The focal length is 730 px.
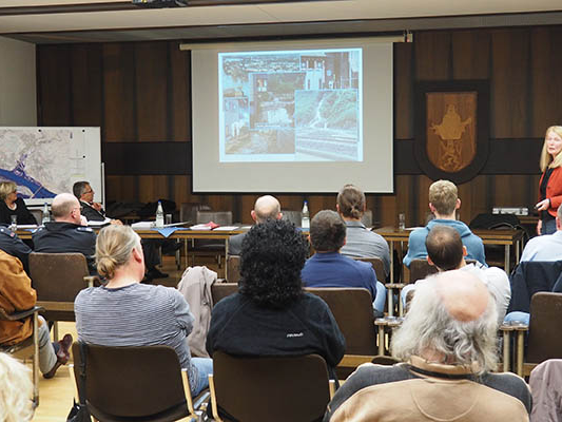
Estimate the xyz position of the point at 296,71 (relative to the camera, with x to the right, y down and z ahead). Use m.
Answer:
(0.21, -1.88, 9.76)

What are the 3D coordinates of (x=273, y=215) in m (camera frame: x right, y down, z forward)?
(-0.05, 0.03, 5.10)

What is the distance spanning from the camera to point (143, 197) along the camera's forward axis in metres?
10.7

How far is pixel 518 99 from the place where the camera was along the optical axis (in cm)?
936

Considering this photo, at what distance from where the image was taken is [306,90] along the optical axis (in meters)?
9.76

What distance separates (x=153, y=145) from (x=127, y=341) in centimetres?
787

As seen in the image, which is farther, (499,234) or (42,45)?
(42,45)

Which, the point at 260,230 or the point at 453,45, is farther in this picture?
the point at 453,45

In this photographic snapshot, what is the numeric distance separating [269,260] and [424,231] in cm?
226

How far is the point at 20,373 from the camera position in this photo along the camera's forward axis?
129 cm

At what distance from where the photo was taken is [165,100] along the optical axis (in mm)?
10456

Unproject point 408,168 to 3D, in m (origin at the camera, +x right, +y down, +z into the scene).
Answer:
(1.71, -0.57, 9.70)

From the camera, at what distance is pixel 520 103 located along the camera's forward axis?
936cm

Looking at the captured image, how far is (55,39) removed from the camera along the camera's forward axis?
1046 centimetres

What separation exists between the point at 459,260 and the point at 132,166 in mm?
7898

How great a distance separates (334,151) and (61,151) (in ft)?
11.9

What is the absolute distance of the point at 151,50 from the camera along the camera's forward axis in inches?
411

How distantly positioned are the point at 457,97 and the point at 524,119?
2.99 ft

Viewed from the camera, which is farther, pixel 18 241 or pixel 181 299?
pixel 18 241

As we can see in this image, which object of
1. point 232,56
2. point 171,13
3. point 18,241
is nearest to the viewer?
point 18,241

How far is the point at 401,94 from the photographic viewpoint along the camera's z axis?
9.63 metres

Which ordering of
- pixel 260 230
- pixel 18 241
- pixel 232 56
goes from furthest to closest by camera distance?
pixel 232 56 > pixel 18 241 > pixel 260 230

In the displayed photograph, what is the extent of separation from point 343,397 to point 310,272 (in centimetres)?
184
